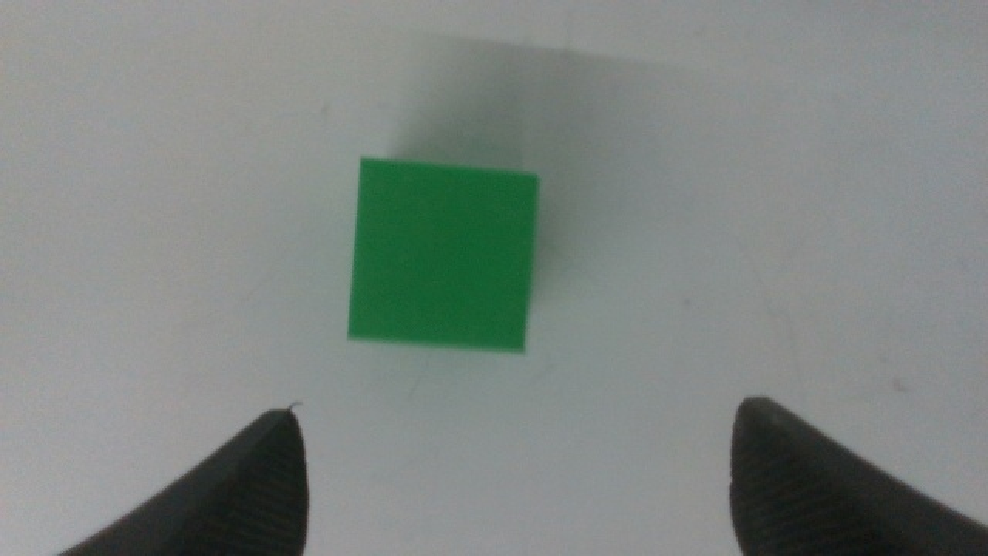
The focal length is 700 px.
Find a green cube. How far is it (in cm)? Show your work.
Pixel: (442, 254)
Opposite edges: (354, 248), (533, 262)
Size in the image = sqrt((533 - 354)^2 + (262 - 248)^2) = 180 px
Actual size: about 4.9 cm
Distance = focal length * actual size / size in the image = 700 * 4.9 / 180 = 19.1 cm
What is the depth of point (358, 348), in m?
0.239
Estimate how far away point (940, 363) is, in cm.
25.4
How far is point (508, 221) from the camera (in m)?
0.193
